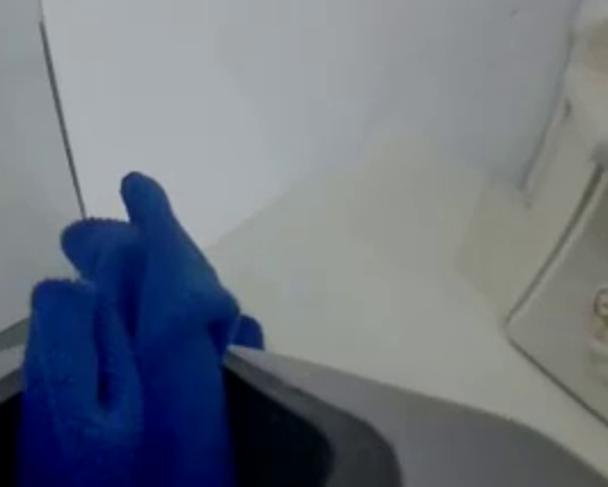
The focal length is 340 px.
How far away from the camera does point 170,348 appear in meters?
0.08

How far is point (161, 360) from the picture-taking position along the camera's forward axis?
0.08m

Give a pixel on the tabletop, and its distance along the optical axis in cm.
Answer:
[396, 238], 19.4 cm

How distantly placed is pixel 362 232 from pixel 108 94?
1.652ft

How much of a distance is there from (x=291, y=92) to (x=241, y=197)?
15.2 centimetres

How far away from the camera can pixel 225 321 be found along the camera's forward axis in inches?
3.51

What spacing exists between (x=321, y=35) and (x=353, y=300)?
21.9 cm

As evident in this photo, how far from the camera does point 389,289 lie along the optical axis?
0.547ft

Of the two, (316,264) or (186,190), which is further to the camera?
(186,190)

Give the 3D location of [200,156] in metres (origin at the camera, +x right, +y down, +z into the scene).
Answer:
(-0.128, -0.110, 0.421)

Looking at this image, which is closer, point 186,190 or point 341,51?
point 341,51

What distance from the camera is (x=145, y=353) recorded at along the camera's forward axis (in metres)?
0.07

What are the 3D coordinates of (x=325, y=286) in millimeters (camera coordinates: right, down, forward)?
(10, 19, 162)

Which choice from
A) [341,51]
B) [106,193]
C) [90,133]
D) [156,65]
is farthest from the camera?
[106,193]

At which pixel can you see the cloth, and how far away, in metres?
(126, 458), 0.062 metres

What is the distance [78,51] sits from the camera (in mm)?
455

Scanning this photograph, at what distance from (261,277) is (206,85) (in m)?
0.29

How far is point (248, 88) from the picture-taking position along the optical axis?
0.33 metres

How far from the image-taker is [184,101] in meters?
0.39
